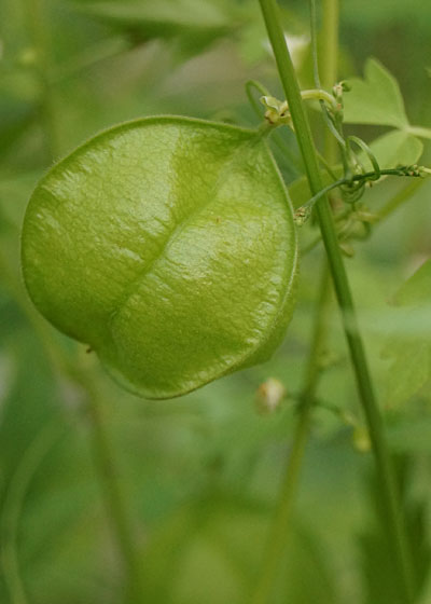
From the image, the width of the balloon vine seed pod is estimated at 1.2 inches.
